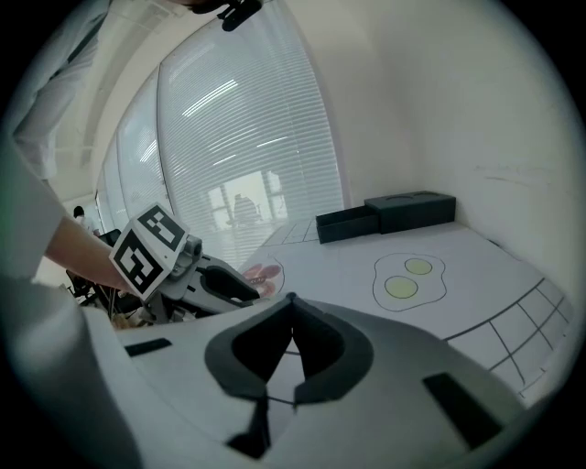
Is the distance from the camera to the spot at (417, 232) smaller than the distance from the camera to the spot at (379, 200)?
A: Yes
B: No
A: Yes
Please compare the spot at (325, 169) and the spot at (352, 229) and say which is nearer to the camera.
A: the spot at (325, 169)
B: the spot at (352, 229)
B: the spot at (352, 229)
I'd like to know how much farther the spot at (208, 169) is than the spot at (417, 283) from where the camera is.
A: 5.0 inches
B: 9.8 inches
C: 38.1 inches
D: 19.3 inches
D: 19.3 inches
Distance between the spot at (325, 169) and the spot at (417, 232) please
A: 65.3 inches
B: 32.5 inches
C: 16.2 inches
D: 131.3 inches
C: 16.2 inches
Tell me if the spot at (325, 134) is nearer to the camera than 41 inches.
A: No
B: Yes
B: Yes
Compute the norm of the vector from the spot at (352, 229) to the spot at (417, 283).
A: 4.7 inches
B: 13.6 inches
C: 8.0 inches
C: 8.0 inches
